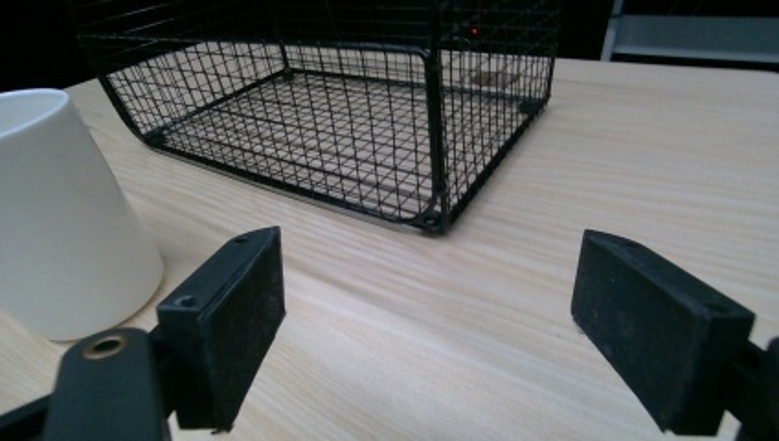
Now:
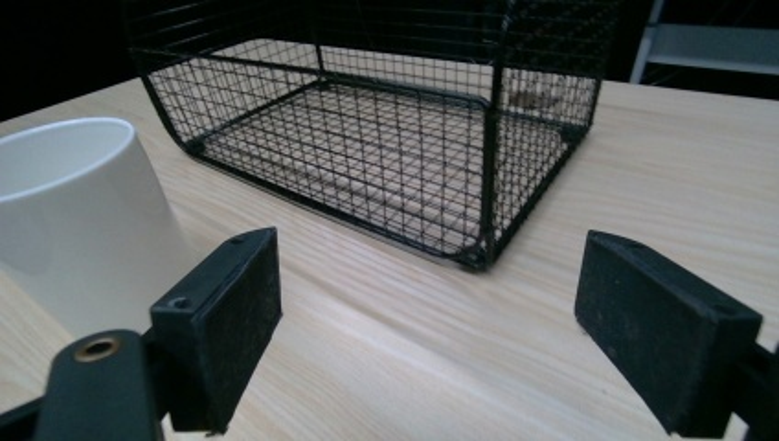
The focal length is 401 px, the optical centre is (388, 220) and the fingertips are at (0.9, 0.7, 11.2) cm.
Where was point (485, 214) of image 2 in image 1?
[436, 175]
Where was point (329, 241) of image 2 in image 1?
[290, 217]
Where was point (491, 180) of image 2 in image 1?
[439, 140]
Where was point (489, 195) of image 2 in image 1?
[438, 155]
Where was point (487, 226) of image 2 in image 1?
[439, 186]
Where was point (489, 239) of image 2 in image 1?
[444, 203]
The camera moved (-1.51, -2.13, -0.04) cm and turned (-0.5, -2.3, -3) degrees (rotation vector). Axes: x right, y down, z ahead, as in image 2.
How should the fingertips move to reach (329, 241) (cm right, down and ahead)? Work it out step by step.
Same point in image 1: (290, 217)
Lens distortion: small
Corrected for the turn = (290, 217) rotated by (0.5, 2.3, 3) degrees = (307, 209)
Parallax in y = 209 − 241 = -32 px
Pixels from centre = 209 − 220 = -11 px
Depth = (focal length × move down − pixels from centre × move ahead) / parallax = (401 × (-2.13) − (-11) × (-0.04)) / (-32) = (-854.13 − 0.44) / (-32) = -854.57 / (-32) = 26.7 cm
Right of the camera = (x − centre x) × depth / focal length = (329 − 388) × 26.7 / 401 = -3.9 cm
Down from the camera = (y − centre y) × depth / focal length = (241 − 220) × 26.7 / 401 = 1.4 cm
Offset = (right, down, depth) − fingertips = (-3.9, 1.4, 26.7) − (0.9, 0.7, 11.2) = (-4.8, 0.7, 15.5) cm
Between the fingers? no
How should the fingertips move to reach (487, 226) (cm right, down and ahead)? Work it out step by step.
Same point in image 1: (439, 186)
Lens distortion: small
Corrected for the turn = (439, 186) rotated by (0.5, 2.3, 3) degrees = (457, 185)
Parallax in y = 185 − 226 = -41 px
Pixels from centre = 185 − 220 = -35 px
Depth = (focal length × move down − pixels from centre × move ahead) / parallax = (401 × (-2.13) − (-35) × (-0.04)) / (-41) = (-854.13 − 1.4) / (-41) = -855.53 / (-41) = 20.9 cm
Right of the camera = (x − centre x) × depth / focal length = (487 − 388) × 20.9 / 401 = 5.2 cm
Down from the camera = (y − centre y) × depth / focal length = (226 − 220) × 20.9 / 401 = 0.3 cm
Offset = (right, down, depth) − fingertips = (5.2, 0.3, 20.9) − (0.9, 0.7, 11.2) = (4.3, -0.4, 9.7) cm
Between the fingers? no
